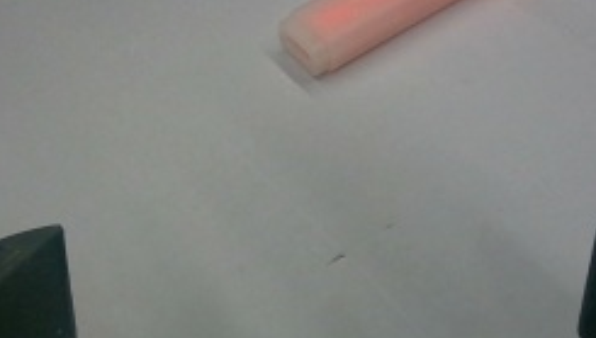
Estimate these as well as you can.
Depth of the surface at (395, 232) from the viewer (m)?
0.158 meters.
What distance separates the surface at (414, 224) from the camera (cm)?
15.9 centimeters.
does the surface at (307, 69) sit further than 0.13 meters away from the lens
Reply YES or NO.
YES.
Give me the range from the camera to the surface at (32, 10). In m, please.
0.223 meters.
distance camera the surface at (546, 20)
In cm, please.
20.5 centimeters.
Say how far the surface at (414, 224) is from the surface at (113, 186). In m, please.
0.097 meters.
